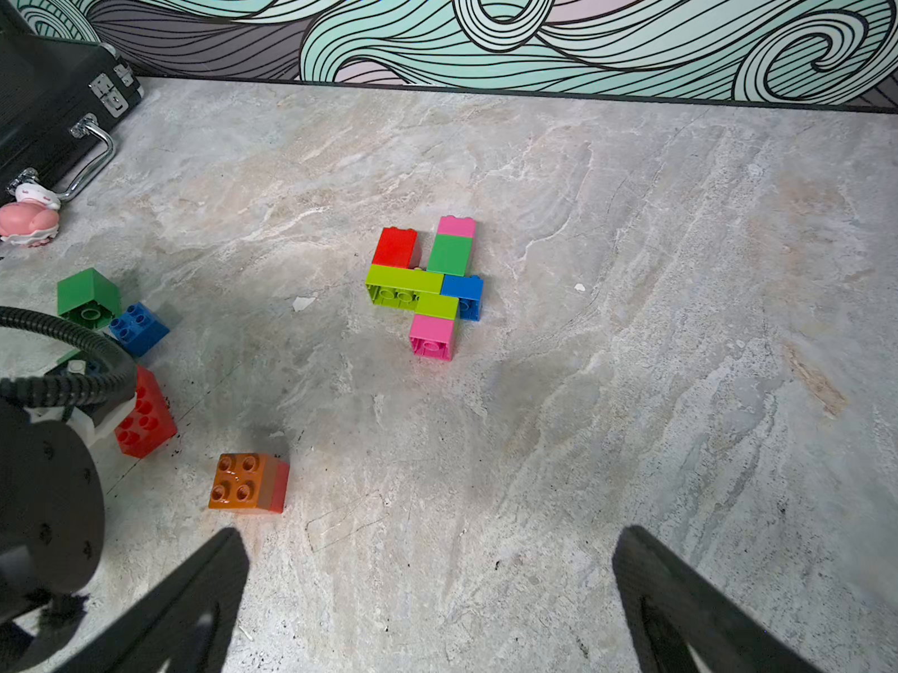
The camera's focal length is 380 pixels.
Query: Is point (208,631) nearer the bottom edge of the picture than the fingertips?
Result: Yes
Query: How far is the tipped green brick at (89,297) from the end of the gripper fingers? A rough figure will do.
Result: About 393 mm
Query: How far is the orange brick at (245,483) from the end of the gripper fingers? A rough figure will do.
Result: About 186 mm
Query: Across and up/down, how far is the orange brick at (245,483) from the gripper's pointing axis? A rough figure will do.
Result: Left: 113 mm / down: 98 mm
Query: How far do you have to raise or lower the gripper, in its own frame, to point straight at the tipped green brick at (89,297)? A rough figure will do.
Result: Down: 37 mm
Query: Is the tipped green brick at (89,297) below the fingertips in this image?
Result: No
